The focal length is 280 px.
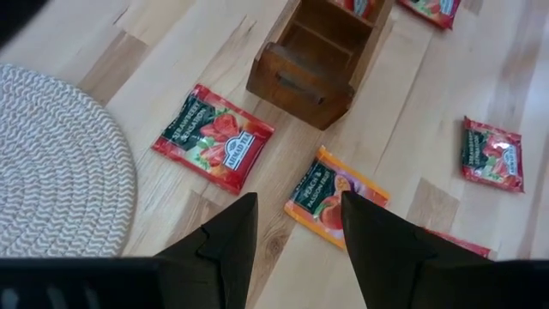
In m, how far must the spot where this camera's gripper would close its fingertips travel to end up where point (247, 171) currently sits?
0.116

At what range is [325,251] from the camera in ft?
0.733

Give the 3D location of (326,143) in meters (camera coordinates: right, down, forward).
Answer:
(0.044, -0.012, 0.247)

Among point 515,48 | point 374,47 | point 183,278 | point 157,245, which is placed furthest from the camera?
point 515,48

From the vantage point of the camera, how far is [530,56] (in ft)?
1.098

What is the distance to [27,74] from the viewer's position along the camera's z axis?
198 millimetres

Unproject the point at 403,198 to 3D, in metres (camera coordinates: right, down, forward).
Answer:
(0.116, 0.038, 0.251)

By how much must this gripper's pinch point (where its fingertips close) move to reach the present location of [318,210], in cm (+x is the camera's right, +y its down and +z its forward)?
(2.5, 2.5, 11.7)

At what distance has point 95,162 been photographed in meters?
0.195

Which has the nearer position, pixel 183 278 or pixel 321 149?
pixel 183 278

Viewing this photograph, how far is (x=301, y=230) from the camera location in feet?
0.733

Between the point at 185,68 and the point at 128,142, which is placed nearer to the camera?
the point at 128,142

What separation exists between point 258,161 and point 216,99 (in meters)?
0.063

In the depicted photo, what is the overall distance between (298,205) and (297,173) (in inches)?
1.06

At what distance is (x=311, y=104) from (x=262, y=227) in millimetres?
103

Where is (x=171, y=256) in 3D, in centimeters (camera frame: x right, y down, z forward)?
(-2.3, 2.2, 6.1)

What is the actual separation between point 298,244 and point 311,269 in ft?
0.071

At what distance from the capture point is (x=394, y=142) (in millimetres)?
263

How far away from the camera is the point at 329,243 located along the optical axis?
22.6 centimetres

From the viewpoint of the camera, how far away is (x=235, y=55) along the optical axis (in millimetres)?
248

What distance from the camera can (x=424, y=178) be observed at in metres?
0.261

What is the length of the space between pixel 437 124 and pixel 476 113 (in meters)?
0.055

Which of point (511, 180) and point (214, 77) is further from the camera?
point (511, 180)

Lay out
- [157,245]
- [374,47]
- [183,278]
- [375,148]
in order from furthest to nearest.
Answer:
[375,148]
[374,47]
[157,245]
[183,278]

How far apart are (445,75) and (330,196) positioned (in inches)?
7.67

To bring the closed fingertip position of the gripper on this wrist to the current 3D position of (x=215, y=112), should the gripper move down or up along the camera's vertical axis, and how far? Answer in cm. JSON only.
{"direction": "up", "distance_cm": 5.6}

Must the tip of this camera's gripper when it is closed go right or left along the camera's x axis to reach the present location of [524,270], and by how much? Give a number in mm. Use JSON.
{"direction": "right", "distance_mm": 23}
